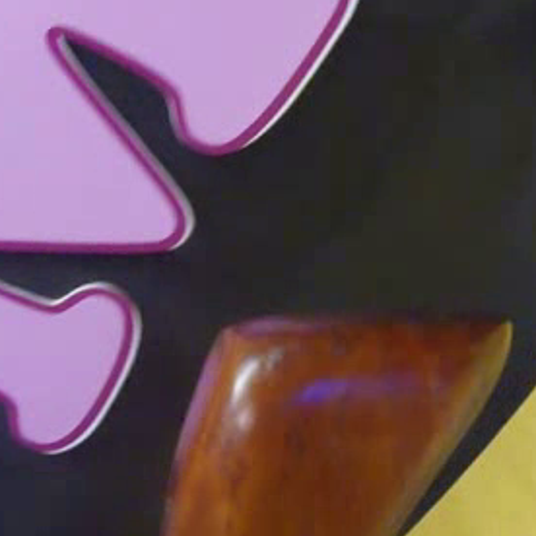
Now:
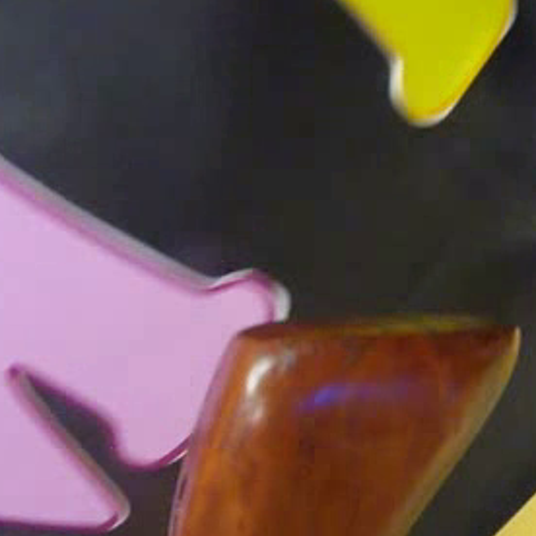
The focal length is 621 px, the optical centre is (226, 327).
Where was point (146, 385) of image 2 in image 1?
[211, 49]
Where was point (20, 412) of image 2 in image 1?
[59, 85]
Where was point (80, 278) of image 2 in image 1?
out of view
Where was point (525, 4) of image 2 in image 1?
out of view
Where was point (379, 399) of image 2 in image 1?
on the gripper
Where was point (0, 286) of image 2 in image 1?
out of view
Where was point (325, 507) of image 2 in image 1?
on the gripper
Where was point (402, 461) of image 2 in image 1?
on the gripper
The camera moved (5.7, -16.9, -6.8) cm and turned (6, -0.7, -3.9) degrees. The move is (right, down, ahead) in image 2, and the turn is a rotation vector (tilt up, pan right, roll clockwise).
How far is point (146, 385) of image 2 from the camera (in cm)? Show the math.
In image 1: (211, 49)
Lens distortion: too large to triangulate
Depth by eye ≈ 38.1 cm
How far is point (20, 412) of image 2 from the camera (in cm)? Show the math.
In image 1: (59, 85)
Lens distortion: too large to triangulate
Depth by eye ≈ 37.0 cm
